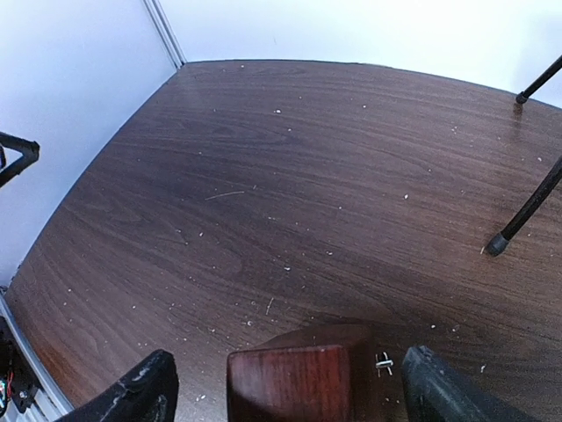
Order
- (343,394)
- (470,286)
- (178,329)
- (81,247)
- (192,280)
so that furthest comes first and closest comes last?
1. (81,247)
2. (192,280)
3. (178,329)
4. (470,286)
5. (343,394)

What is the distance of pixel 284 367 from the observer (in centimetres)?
7.9

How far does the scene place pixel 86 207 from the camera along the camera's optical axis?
0.45 meters

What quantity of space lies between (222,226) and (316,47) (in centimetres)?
40.9

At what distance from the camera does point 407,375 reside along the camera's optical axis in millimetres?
88

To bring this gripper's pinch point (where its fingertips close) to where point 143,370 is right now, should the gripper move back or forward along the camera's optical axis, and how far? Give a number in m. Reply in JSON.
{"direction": "back", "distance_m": 0.018}

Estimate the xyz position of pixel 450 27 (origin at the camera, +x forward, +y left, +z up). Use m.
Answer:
(0.376, -0.274, 0.298)

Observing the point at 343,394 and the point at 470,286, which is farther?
the point at 470,286

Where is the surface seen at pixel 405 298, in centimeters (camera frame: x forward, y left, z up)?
(26.4, -11.6, -8.7)

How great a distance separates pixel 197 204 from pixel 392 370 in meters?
0.31

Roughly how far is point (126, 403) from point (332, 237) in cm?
27.7

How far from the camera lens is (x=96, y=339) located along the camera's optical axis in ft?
0.99

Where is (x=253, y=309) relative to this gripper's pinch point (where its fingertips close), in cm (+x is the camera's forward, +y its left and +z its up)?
(20.0, 3.4, -4.8)

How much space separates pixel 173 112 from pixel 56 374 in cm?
50.4

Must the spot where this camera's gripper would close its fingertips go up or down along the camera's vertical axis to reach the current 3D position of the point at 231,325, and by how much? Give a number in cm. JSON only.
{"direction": "down", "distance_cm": 6.5}

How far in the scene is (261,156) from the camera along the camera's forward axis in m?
0.41

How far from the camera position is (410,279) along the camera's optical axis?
27.3cm

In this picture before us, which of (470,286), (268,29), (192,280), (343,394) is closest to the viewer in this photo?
(343,394)

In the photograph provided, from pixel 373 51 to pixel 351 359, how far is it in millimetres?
544

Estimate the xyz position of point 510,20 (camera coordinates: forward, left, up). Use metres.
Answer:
(0.308, -0.354, 0.295)

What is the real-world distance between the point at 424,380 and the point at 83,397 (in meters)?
0.39

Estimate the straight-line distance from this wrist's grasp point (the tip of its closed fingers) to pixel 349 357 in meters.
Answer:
0.02

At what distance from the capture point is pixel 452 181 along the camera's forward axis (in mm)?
325

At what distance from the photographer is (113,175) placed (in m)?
0.48

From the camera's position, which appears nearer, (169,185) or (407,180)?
(407,180)

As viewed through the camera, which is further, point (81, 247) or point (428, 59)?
point (428, 59)

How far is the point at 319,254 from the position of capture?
312mm
